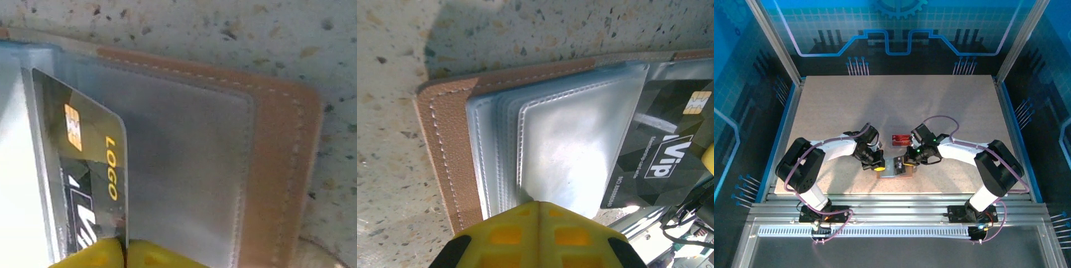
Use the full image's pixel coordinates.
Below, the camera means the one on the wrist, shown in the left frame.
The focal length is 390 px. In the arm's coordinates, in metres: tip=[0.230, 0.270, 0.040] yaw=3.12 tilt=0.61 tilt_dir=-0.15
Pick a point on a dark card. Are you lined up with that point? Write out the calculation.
Dark card: pixel (90, 153)
Going straight down, the gripper lands at: (183, 201)
Error right in the image ≈ -0.023 m
Error up in the image ≈ 0.015 m
Image right, in the arm's axes = (cos(yaw), sin(yaw)) = (cos(3.12), sin(3.12)) = (-1.000, 0.022)
Image up, in the arm's axes = (-sin(yaw), cos(yaw)) = (-0.022, -1.000)
Move = error right × image right + error up × image up = -0.023 × (-1.000, 0.022) + 0.015 × (-0.022, -1.000) = (0.023, -0.016) m
Target = tip + move = (0.230, 0.270) + (0.023, -0.016) = (0.253, 0.254) m
Length of the move = √(0.023² + (-0.016)²) = 0.028 m
Lined up (within 0.02 m)? 0.028 ≥ 0.02, so no
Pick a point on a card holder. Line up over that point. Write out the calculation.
Card holder: pixel (288, 143)
Going straight down, the gripper lands at: (183, 201)
Error right in the image ≈ 0.025 m
Error up in the image ≈ 0.026 m
Image right, in the arm's axes = (cos(yaw), sin(yaw)) = (cos(3.12), sin(3.12)) = (-1.000, 0.022)
Image up, in the arm's axes = (-sin(yaw), cos(yaw)) = (-0.022, -1.000)
Move = error right × image right + error up × image up = 0.025 × (-1.000, 0.022) + 0.026 × (-0.022, -1.000) = (-0.026, -0.025) m
Target = tip + move = (0.230, 0.270) + (-0.026, -0.025) = (0.204, 0.245) m
Length of the move = √((-0.026)² + (-0.025)²) = 0.036 m
Lined up already (within 0.02 m)? 0.036 ≥ 0.02, so no
